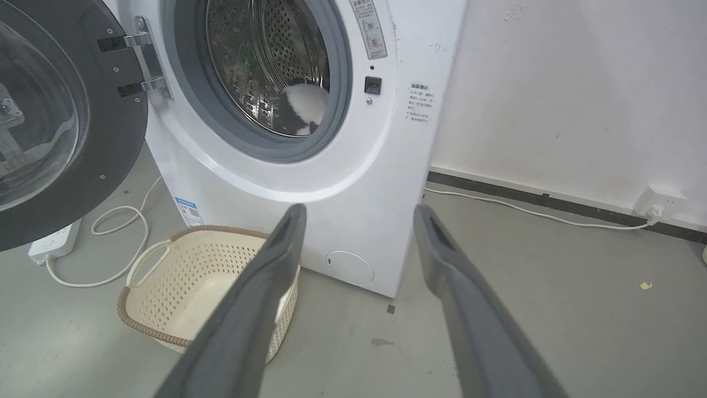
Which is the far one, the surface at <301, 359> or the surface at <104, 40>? the surface at <301, 359>
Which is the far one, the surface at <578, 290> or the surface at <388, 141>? the surface at <578, 290>
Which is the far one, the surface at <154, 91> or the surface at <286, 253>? the surface at <154, 91>
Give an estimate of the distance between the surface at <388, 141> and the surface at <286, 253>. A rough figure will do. 0.32 m
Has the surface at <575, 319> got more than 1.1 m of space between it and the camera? no
